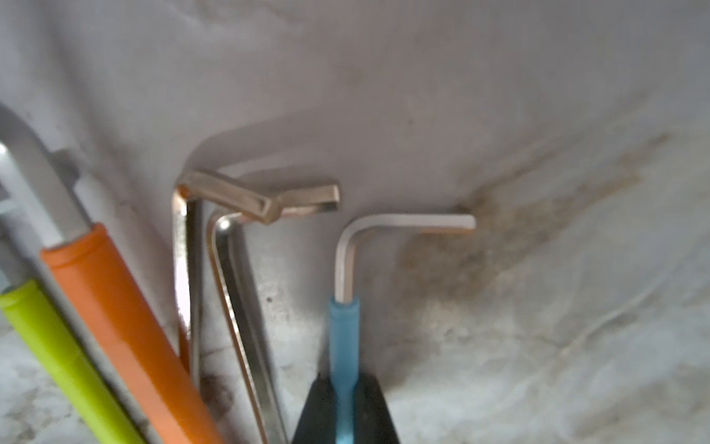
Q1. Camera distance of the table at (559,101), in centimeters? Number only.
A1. 6.6

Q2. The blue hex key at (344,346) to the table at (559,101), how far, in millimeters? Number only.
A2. 68

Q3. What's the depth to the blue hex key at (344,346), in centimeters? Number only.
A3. 8.8

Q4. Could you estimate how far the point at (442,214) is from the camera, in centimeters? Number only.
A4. 7.7

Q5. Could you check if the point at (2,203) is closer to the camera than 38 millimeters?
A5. No.

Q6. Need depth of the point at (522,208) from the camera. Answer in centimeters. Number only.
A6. 7.5

